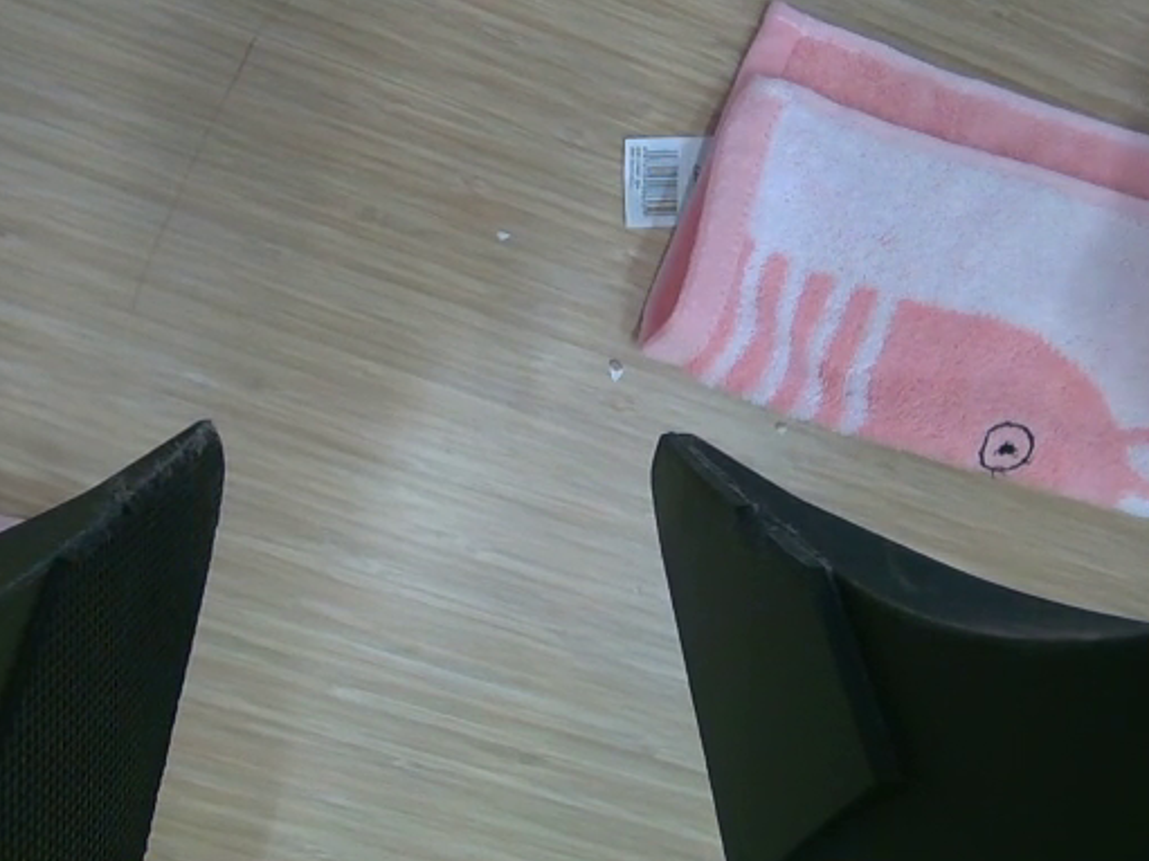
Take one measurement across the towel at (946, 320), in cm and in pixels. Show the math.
Real size ≈ 12.9 cm
Opposite edges: (902, 447), (1024, 100)
Size in pixels = √((1024 - 902)² + (447 - 100)²) = 368 px
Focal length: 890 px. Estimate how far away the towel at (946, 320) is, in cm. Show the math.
Depth = focal length · real size / size in pixels = 890 · 12.9 / 368 = 31.2 cm
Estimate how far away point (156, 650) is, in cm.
11.4
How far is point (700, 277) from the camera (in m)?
0.292
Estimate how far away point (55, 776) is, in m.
0.085
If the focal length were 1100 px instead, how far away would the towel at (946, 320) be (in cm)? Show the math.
Depth = focal length · real size / size in pixels = 1100 · 12.9 / 368 = 38.6 cm
